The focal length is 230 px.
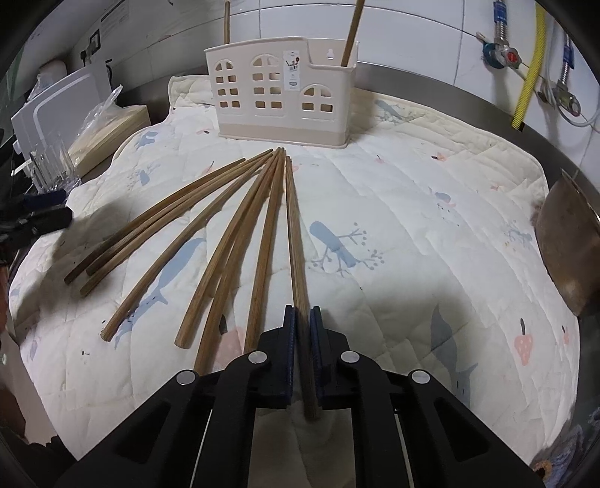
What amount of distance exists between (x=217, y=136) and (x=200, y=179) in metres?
0.134

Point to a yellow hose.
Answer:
(534, 65)

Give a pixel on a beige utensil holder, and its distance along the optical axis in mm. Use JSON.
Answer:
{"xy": [281, 98], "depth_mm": 227}

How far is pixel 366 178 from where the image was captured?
0.222 meters

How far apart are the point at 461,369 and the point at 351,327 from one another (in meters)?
0.077

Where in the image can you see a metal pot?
(566,244)

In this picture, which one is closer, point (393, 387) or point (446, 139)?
point (393, 387)

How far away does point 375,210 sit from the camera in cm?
18.8

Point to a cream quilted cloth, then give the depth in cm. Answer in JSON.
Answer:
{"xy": [413, 210], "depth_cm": 19.1}

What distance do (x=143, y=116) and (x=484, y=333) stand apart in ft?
2.226

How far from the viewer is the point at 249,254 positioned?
15.8 centimetres

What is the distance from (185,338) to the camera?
0.375ft

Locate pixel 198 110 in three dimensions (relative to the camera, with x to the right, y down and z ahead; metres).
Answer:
(-0.198, -0.284, 0.356)

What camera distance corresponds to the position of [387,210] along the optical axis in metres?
0.190

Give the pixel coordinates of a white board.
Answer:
[56,101]

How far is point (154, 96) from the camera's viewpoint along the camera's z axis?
379 mm

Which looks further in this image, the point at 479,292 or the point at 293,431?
the point at 479,292

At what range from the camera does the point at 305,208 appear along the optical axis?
0.189 meters

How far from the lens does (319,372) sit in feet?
0.231

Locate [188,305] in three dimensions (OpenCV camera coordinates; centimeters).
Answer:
(-7.0, 3.2, 13.1)

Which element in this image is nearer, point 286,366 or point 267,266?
point 286,366

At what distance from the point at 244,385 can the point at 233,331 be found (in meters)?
0.067
